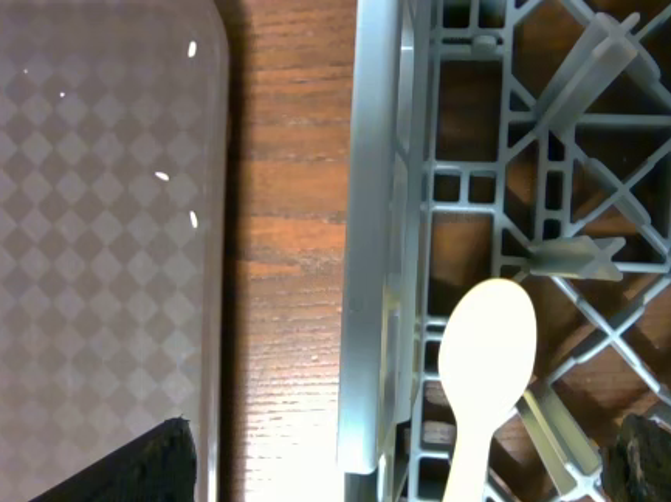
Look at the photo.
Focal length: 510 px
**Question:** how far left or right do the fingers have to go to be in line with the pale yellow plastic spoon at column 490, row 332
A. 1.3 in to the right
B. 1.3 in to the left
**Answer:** A

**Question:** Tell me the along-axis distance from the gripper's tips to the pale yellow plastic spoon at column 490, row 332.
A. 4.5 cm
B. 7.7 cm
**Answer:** B

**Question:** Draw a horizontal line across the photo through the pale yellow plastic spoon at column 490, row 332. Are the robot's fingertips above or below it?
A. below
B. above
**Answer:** A

